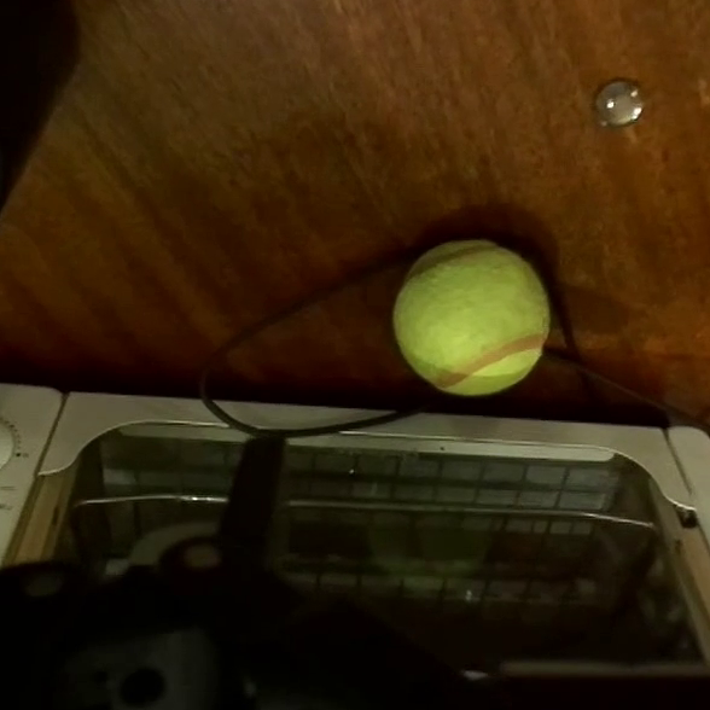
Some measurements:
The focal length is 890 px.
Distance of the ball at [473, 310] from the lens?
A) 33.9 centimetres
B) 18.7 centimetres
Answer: A
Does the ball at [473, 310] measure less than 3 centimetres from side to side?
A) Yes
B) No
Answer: B
